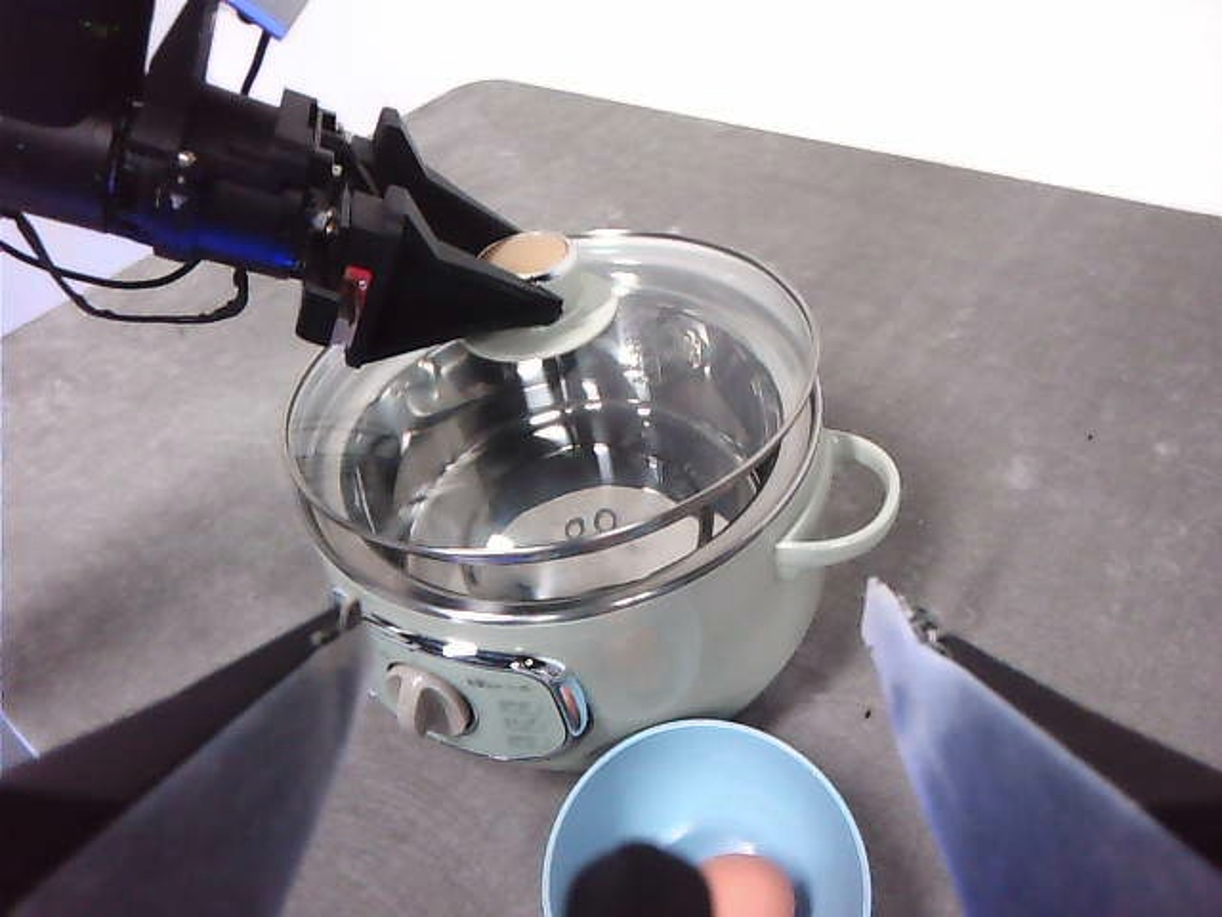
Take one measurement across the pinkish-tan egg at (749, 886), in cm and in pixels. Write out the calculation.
Real size ≈ 3.3 cm
Edge pixels: (709, 886), (791, 886)
Apparent size = 791 - 709 = 82 px
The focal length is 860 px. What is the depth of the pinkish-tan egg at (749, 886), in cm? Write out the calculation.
Depth = focal length × real size / apparent size = 860 × 3.3 / 82 = 34.6 cm
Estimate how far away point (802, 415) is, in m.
0.364
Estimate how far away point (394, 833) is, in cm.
40.2
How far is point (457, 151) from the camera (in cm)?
91.9
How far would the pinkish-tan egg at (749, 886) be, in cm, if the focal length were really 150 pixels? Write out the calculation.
Depth = focal length × real size / apparent size = 150 × 3.3 / 82 = 6.0 cm
